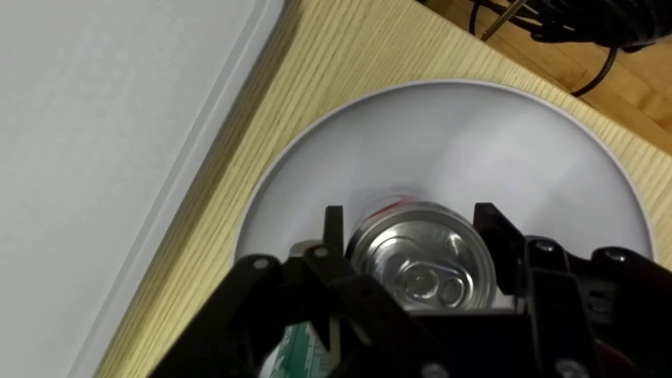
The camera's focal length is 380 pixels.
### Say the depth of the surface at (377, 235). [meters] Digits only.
0.148

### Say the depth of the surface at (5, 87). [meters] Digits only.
0.240

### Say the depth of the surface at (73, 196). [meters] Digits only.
0.248

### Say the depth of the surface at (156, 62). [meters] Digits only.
0.237

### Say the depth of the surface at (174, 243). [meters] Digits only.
0.255

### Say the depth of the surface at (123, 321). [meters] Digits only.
0.252

